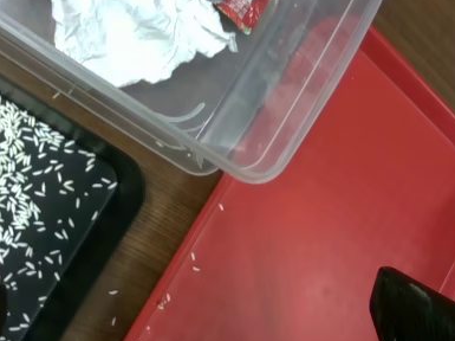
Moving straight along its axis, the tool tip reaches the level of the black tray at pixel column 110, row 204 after 6.0 in.
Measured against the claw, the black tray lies left.
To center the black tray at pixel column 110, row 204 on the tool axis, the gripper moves 2.1 in to the left and 3.0 in down.
